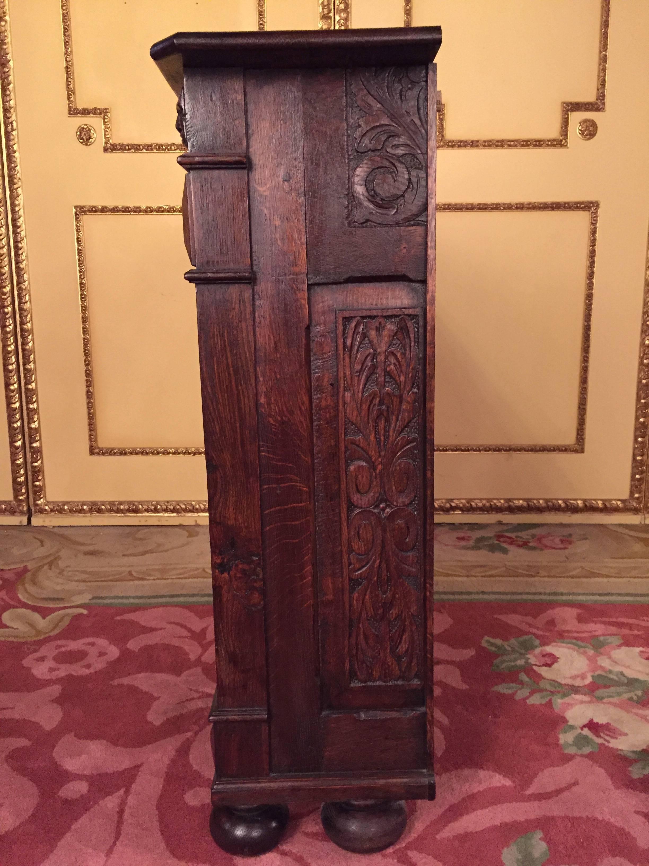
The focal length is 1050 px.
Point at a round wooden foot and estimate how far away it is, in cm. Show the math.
Position in the image: (364, 823)
Edge pixels: (322, 824), (405, 823)
Span in the image = √((405 - 322)² + (824 - 823)²) = 83 px
Real span ≈ 12.6 cm
Distance from the camera = focal length × real span / span in the image = 1050 × 12.6 / 83 = 159.4 cm
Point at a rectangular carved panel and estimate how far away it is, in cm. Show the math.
Position in the image: (368, 490)
Edge pixels: (368, 286), (371, 705)
Span in the image = √((371 - 368)² + (705 - 286)²) = 419 px
Real span ≈ 60.8 cm
Distance from the camera = focal length × real span / span in the image = 1050 × 60.8 / 419 = 152.4 cm
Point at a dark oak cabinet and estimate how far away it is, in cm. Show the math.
Position in the image: (315, 416)
Edge pixels: (303, 34), (345, 846)
Span in the image = √((345 - 303)² + (846 - 34)²) = 813 px
Real span ≈ 116.0 cm
Distance from the camera = focal length × real span / span in the image = 1050 × 116.0 / 813 = 149.8 cm
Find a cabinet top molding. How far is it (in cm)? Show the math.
Position in the image: (296, 50)
Edge pixels: (153, 55), (439, 42)
Span in the image = √((439 - 153)² + (55 - 42)²) = 286 px
Real span ≈ 37.2 cm
Distance from the camera = focal length × real span / span in the image = 1050 × 37.2 / 286 = 136.6 cm
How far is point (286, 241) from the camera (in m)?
1.452
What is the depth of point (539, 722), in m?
1.922
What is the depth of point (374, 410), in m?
1.499
